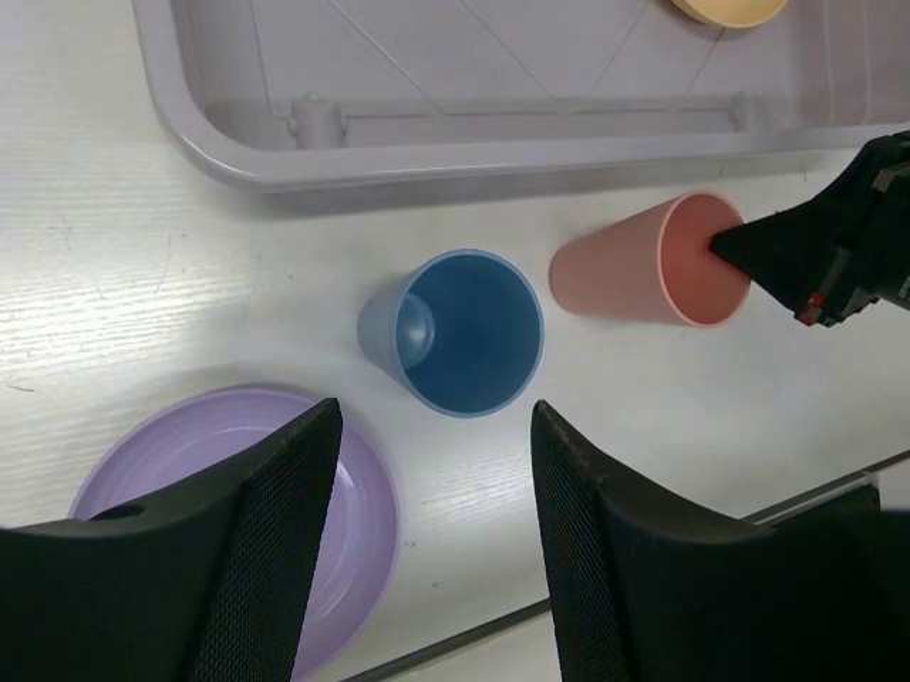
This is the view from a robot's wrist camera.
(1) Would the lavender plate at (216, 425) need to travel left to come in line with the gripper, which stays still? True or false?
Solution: false
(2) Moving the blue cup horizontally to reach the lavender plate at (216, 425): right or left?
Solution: left
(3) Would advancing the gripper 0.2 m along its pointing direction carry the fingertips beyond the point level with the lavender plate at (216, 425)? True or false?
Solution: true
